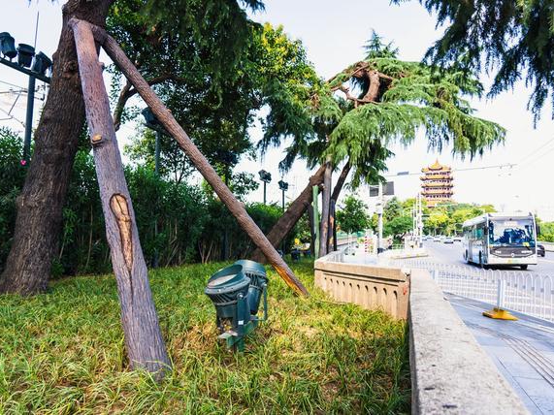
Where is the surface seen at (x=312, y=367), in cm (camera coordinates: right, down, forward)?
(29, 132, 300)

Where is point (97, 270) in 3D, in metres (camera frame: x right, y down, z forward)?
(-3.62, 1.26, 7.15)

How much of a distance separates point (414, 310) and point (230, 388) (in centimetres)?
165

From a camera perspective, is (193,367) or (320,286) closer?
(193,367)

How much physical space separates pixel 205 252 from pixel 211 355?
912cm

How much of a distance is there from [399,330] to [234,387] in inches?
102

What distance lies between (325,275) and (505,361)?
3.12 m

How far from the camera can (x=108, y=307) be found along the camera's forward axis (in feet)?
13.6

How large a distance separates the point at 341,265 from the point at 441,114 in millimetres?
6466

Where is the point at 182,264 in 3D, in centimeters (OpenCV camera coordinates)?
(-264, 159, 1002)

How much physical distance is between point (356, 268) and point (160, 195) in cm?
524

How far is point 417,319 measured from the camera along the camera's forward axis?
275cm

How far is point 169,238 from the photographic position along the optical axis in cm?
930

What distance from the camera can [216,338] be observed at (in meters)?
3.30

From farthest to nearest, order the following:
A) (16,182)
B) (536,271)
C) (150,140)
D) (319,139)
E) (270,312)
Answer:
(150,140)
(536,271)
(319,139)
(16,182)
(270,312)

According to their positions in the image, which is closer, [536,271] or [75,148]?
[75,148]

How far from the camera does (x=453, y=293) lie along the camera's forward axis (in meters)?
11.0

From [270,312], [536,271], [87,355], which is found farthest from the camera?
[536,271]

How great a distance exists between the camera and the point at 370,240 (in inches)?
759

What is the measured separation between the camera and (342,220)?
26.2 m

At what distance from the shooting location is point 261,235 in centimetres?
516

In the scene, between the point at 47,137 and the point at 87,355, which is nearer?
the point at 87,355

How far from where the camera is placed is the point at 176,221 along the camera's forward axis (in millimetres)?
9378
